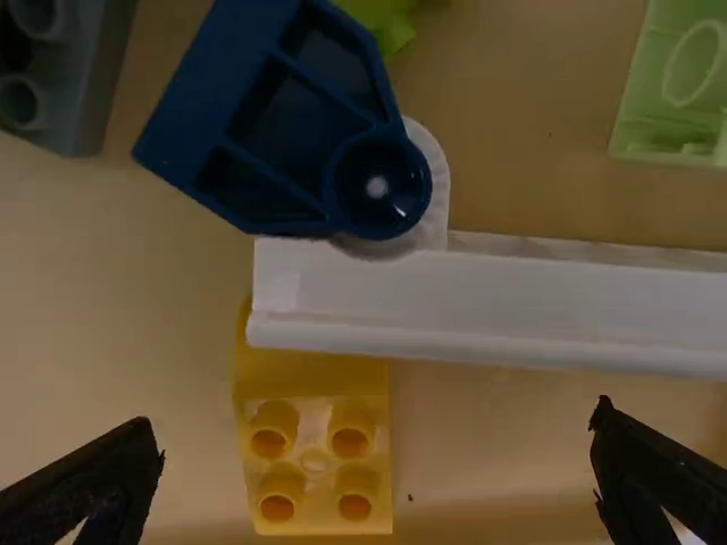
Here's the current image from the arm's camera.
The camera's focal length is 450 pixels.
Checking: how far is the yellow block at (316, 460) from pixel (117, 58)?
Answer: A string stretched from the yellow block at (316, 460) to pixel (117, 58) would measure 3.6 in.
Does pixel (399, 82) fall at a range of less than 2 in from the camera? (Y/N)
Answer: N
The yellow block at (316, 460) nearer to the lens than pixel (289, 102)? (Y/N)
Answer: N
